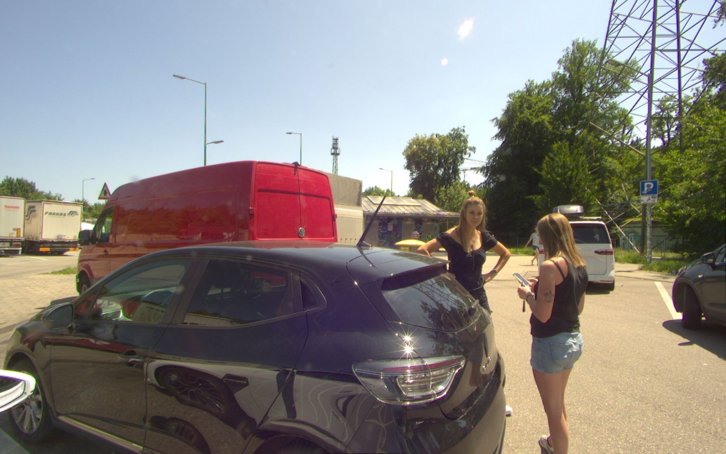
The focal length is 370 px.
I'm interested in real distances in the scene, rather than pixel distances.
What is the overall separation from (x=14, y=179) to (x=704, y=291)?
92057 mm

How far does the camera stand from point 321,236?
5.90 meters

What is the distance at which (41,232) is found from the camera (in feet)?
89.1

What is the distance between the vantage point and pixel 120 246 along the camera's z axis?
698cm

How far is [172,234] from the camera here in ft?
19.5

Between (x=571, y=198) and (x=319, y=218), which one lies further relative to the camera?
(x=571, y=198)

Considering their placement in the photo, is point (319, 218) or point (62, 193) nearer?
point (319, 218)

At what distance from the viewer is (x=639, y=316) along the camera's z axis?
22.8ft

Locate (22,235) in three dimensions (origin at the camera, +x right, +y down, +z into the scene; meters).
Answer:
(-23.44, 0.08, 25.53)

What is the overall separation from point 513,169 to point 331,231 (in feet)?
159

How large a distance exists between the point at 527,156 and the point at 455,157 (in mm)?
13456

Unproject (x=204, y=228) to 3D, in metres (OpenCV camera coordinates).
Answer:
(-2.32, -0.07, 5.42)

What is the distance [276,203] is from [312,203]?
0.68 m

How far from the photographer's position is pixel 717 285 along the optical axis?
5.28 metres

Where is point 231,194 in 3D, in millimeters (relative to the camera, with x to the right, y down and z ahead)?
(-1840, -526, 5174)

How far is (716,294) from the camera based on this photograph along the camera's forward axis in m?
5.18

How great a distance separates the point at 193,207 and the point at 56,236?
29.9 m

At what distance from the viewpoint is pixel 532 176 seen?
51343mm

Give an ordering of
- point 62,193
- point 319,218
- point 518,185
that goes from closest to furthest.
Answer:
point 319,218, point 518,185, point 62,193

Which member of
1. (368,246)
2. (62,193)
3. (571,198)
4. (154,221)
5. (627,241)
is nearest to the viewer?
(368,246)

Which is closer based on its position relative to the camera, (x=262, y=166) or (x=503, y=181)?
(x=262, y=166)

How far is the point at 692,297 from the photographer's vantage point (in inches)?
227

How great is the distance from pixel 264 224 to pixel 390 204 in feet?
84.8
